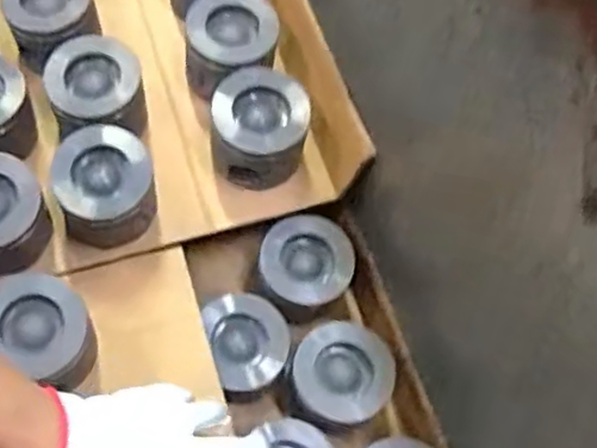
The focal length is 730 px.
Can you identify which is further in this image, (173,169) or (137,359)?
(173,169)

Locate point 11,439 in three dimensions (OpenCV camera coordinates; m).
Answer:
(-0.162, 0.122, 0.392)

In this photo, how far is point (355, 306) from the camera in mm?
739

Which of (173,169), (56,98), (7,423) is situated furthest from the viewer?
(173,169)

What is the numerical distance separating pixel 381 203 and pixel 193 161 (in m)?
0.20

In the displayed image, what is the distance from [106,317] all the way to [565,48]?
44.2 centimetres

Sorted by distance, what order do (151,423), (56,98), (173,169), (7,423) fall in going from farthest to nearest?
(173,169) → (56,98) → (151,423) → (7,423)

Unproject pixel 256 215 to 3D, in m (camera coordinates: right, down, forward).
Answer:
(-0.042, -0.009, 0.704)

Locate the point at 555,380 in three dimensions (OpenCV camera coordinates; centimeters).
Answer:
(23.4, 14.5, 71.0)

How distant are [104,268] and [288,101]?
23.1 centimetres

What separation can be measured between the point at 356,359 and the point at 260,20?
332 millimetres

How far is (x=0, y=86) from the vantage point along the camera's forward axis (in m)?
0.66

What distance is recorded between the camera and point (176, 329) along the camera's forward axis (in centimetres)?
66.1

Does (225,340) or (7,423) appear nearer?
(7,423)

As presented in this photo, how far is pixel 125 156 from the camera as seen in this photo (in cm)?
63.2

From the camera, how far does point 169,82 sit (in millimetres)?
751

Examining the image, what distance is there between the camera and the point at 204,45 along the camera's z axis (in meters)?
0.69

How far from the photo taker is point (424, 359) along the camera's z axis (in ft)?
2.52

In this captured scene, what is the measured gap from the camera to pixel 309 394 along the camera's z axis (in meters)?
0.67

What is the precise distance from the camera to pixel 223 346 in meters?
0.66

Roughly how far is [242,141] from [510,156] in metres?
0.23

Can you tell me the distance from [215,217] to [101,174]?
12.1cm
